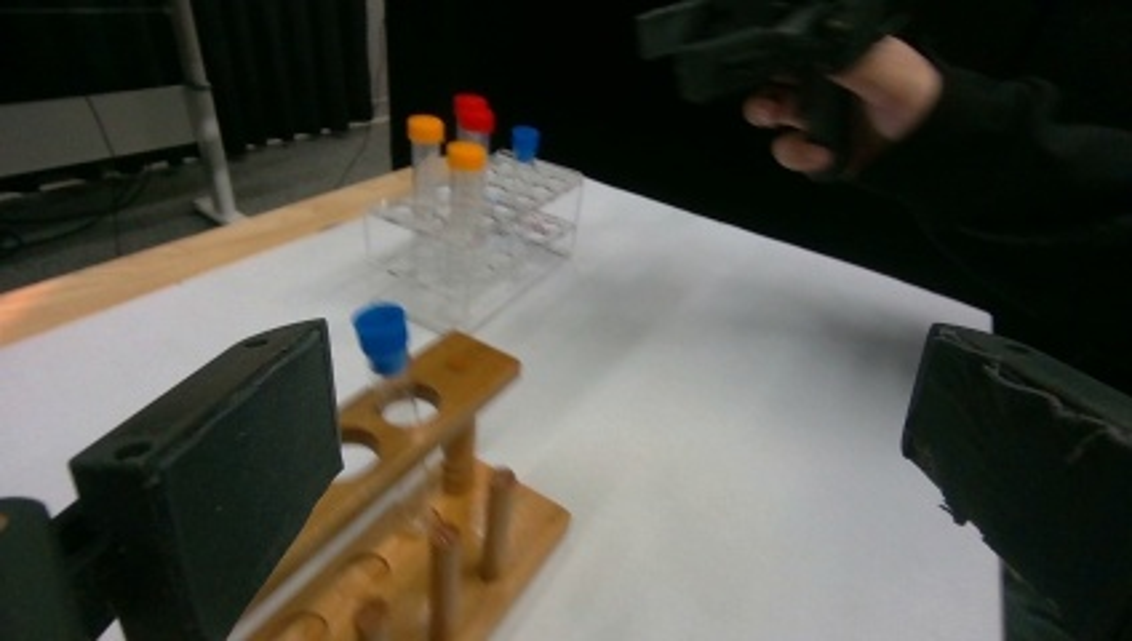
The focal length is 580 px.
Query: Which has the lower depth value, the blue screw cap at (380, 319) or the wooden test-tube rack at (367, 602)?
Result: blue screw cap
